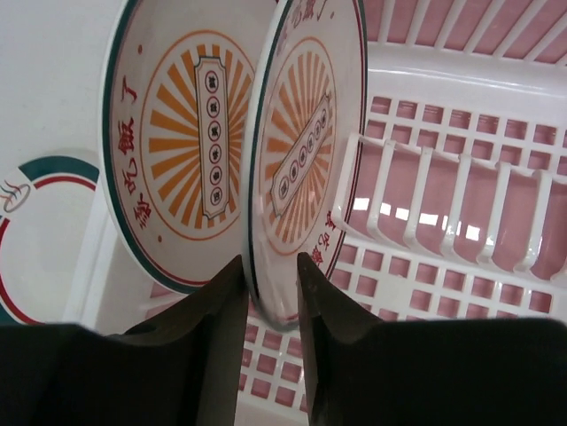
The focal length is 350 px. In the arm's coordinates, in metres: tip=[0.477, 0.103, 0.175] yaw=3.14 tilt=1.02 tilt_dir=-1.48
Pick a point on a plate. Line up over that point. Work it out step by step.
Plate: pixel (307, 101)
Going straight down, the gripper lands at: (273, 260)
Offset right in the picture ≈ 0.015 m
Offset up in the picture ≈ 0.075 m
Picture right, in the arm's axes = (cos(yaw), sin(yaw)) = (cos(3.14), sin(3.14)) = (-1.000, 0.002)
Picture up, in the arm's axes = (-sin(yaw), cos(yaw)) = (-0.002, -1.000)
Move = offset right × picture right + offset up × picture up = 0.015 × (-1.000, 0.002) + 0.075 × (-0.002, -1.000) = (-0.015, -0.075) m
New position = tip + move = (0.477, 0.103) + (-0.015, -0.075) = (0.462, 0.028) m
Length of the move = √((-0.015)² + (-0.075)²) = 0.076 m
Already lined up (within 0.02 m)? 0.076 ≥ 0.02, so no
